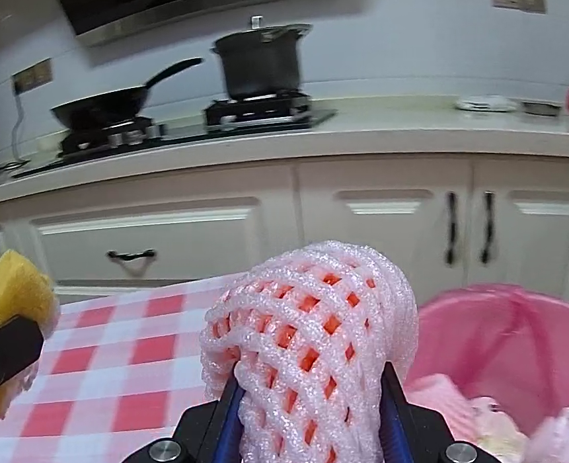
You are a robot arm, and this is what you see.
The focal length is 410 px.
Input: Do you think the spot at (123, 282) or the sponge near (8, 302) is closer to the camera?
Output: The sponge near (8, 302)
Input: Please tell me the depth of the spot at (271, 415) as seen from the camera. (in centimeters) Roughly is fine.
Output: 9 centimeters
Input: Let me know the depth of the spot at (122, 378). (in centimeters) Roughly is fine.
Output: 41 centimeters
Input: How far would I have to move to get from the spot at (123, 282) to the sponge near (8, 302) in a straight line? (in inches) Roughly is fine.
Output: 31 inches
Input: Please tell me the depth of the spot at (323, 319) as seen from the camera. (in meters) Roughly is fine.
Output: 0.11 meters
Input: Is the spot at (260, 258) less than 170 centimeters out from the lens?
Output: Yes
